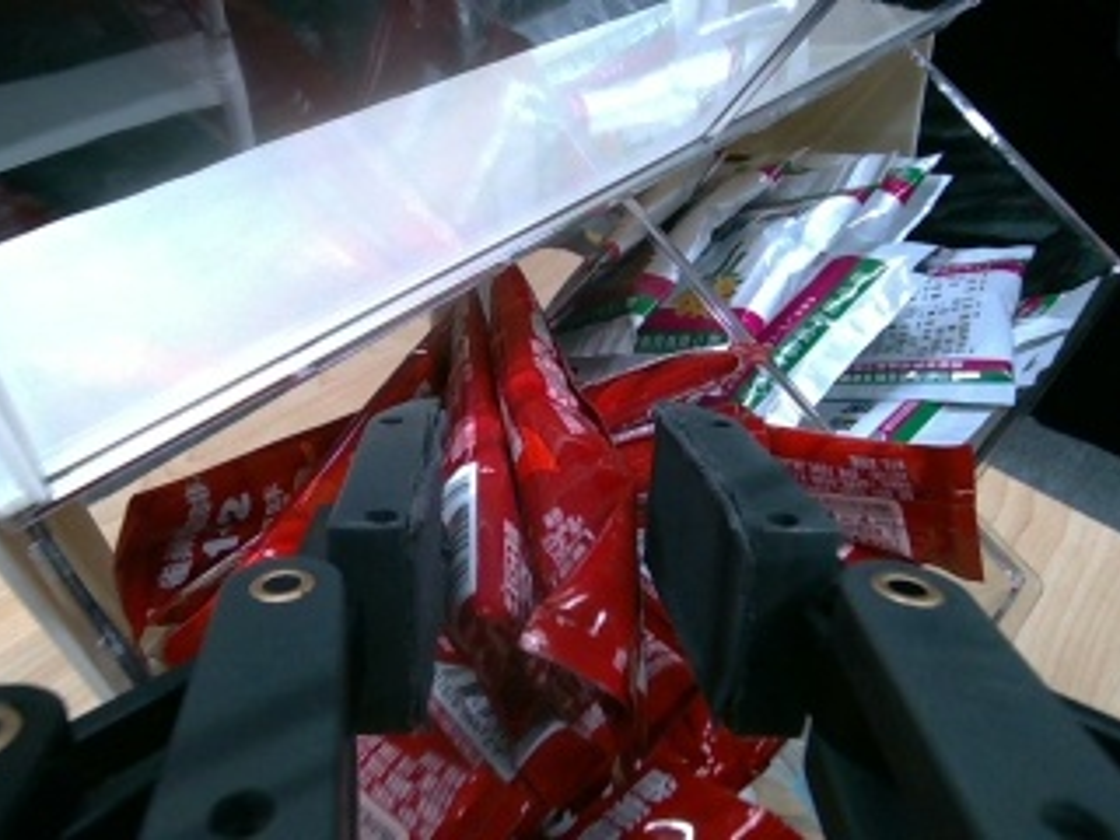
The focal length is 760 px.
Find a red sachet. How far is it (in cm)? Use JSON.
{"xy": [579, 495], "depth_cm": 9.4}
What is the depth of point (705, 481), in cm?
8.2
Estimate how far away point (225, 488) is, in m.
0.13
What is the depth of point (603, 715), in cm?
8.6
